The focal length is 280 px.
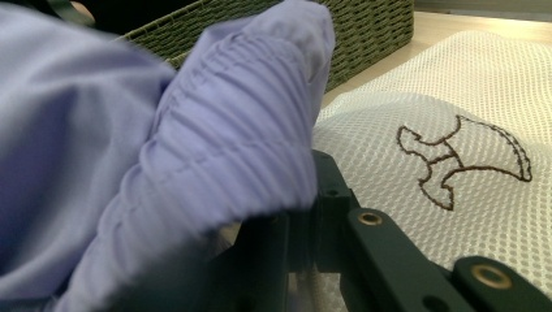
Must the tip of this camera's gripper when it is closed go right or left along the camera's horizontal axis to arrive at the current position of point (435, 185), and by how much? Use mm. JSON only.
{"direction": "right", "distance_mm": 88}

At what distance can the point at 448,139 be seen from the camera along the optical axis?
181 mm

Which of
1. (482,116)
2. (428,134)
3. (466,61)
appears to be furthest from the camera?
(466,61)

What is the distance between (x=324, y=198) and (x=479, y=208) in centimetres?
14.3

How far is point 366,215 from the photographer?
0.240ft

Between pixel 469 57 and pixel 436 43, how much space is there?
0.229ft

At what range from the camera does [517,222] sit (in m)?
0.16

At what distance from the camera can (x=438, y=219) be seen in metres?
0.17

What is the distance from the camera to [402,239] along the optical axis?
0.06 metres

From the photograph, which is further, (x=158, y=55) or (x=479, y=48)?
(x=158, y=55)

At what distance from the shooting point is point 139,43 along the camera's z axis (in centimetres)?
46.1

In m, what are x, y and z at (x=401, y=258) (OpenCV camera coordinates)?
(0.025, 0.021, 0.057)

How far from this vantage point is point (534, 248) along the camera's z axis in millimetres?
151

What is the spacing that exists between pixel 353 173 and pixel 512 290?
0.12m

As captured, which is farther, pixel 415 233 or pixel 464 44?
pixel 464 44

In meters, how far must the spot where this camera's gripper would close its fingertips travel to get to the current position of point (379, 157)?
0.08

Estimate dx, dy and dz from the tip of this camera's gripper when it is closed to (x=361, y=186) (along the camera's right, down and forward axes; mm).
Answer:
(43, 12, 59)

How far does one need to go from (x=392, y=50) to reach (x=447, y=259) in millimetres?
317

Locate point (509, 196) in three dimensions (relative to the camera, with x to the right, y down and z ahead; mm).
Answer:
(142, 25, 171)

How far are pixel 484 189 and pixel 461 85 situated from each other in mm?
167

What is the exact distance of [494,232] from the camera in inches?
6.37

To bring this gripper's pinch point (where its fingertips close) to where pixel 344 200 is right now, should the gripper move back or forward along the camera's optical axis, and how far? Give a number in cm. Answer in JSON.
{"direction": "back", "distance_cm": 3.6}

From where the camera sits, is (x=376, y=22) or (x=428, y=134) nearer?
(x=428, y=134)

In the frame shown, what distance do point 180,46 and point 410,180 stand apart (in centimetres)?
45.8

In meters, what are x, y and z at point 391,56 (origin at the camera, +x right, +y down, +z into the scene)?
(0.159, -0.136, 0.388)

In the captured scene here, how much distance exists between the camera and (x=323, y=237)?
0.259 ft

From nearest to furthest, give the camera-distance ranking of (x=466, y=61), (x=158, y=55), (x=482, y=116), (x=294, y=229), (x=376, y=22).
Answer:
(x=294, y=229) < (x=482, y=116) < (x=466, y=61) < (x=376, y=22) < (x=158, y=55)
